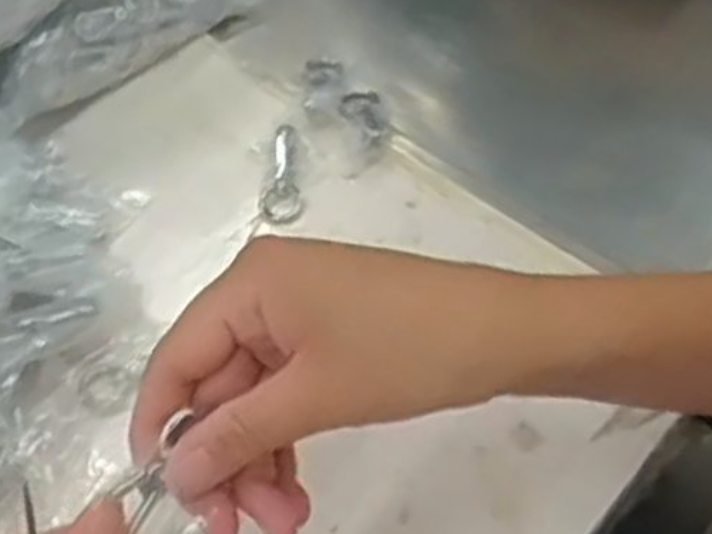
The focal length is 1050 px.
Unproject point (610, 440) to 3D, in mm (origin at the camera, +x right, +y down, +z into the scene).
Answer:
(113, 77, 488)

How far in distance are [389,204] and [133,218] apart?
14.0 cm

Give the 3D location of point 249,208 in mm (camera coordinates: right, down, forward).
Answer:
(-59, -32, 565)

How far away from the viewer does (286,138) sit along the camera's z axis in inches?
22.34

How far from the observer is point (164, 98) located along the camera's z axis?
2.058 ft

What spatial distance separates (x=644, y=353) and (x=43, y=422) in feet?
0.90

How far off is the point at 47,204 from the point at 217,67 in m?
0.15

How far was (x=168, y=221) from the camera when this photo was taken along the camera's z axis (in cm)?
55.3

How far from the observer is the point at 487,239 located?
556 mm

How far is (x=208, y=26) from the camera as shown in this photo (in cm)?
63.1

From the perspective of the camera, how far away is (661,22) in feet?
2.84

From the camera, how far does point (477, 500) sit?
0.47 meters

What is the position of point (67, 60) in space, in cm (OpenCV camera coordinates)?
(-16.3, -11.6, 57.2)

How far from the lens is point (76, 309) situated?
1.610 feet

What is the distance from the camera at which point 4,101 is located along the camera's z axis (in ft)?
1.82
